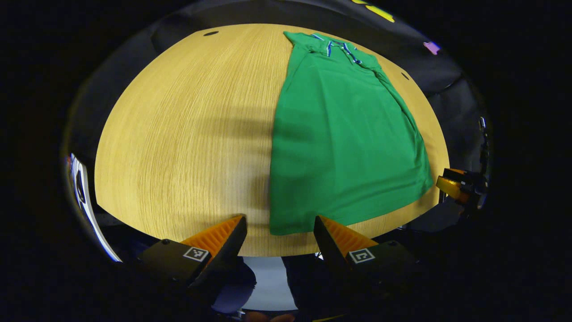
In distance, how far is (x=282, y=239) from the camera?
135 mm

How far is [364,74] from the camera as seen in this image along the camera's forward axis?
22.6 centimetres

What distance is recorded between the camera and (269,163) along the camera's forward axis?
0.15 m

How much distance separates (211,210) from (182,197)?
0.120ft

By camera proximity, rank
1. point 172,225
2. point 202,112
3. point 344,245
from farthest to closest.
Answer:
point 202,112 → point 172,225 → point 344,245

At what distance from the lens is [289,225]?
0.14 meters

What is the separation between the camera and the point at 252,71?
0.17 m

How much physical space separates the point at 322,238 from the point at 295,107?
170 mm

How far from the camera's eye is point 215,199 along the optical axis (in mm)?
129

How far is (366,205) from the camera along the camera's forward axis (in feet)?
0.51

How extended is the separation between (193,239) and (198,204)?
51mm

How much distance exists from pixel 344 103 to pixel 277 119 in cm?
11.0

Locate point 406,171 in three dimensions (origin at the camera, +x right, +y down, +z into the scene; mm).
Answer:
(212, 16, 181)

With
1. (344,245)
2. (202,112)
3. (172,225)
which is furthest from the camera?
(202,112)

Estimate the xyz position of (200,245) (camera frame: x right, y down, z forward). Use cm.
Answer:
(-6.1, 6.8, 7.4)

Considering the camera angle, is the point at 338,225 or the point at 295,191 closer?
the point at 338,225

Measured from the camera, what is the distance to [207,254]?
6.1 cm

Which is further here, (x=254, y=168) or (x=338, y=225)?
(x=254, y=168)

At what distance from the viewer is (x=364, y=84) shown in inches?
8.35

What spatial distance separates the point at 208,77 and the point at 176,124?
0.10 metres

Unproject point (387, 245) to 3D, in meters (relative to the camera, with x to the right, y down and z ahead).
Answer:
(0.070, 0.064, 0.062)

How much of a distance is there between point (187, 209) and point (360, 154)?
0.22m
